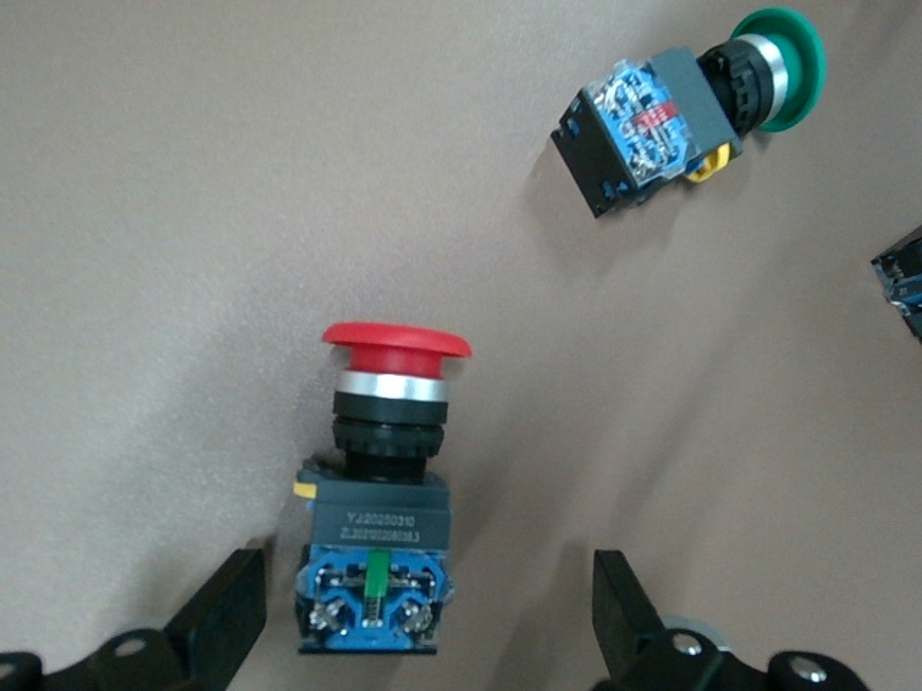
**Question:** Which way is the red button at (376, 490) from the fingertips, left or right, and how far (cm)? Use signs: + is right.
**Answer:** -1.2

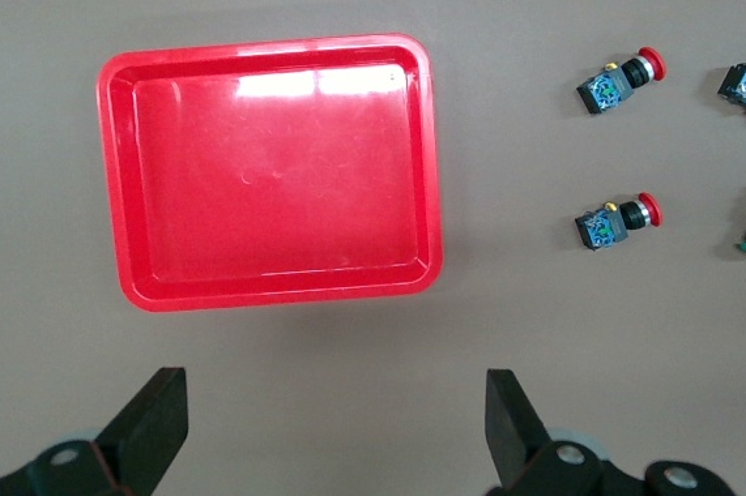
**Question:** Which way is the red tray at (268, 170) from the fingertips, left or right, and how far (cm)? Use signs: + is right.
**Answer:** -9.8

